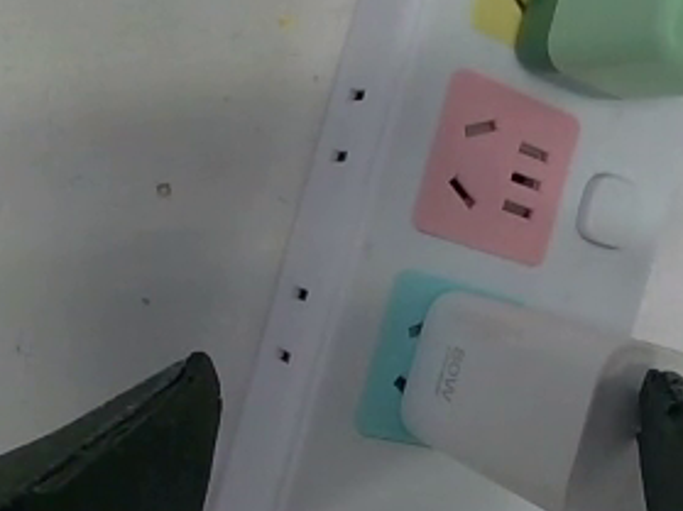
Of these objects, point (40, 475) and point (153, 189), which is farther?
point (153, 189)

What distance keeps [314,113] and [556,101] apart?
0.172ft

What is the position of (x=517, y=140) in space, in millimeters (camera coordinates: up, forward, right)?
(24, 200, 37)

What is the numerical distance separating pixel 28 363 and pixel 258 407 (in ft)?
0.151

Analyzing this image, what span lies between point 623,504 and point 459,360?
0.141 ft

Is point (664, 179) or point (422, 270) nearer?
point (422, 270)

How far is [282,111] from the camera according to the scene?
20.9cm

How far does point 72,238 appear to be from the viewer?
7.64 inches

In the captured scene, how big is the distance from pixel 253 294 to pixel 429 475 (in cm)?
5.4

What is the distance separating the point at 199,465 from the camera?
0.474 feet

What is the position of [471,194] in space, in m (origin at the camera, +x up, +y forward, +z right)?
(0.013, 0.197, 0.027)

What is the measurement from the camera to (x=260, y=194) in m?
0.209

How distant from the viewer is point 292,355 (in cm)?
19.8

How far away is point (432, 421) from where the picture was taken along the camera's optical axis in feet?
0.600

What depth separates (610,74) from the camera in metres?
0.176

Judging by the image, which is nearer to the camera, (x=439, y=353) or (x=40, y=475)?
(x=40, y=475)

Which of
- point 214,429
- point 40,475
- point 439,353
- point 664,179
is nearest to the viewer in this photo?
point 40,475

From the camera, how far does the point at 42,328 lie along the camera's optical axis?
194 millimetres

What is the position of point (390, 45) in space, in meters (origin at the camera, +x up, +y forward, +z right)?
(0.042, 0.192, 0.010)

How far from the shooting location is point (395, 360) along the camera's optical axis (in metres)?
0.194

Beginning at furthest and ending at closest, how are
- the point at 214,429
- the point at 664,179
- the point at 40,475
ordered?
the point at 664,179 > the point at 214,429 > the point at 40,475

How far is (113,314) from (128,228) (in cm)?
1.7

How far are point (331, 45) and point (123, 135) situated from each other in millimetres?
49
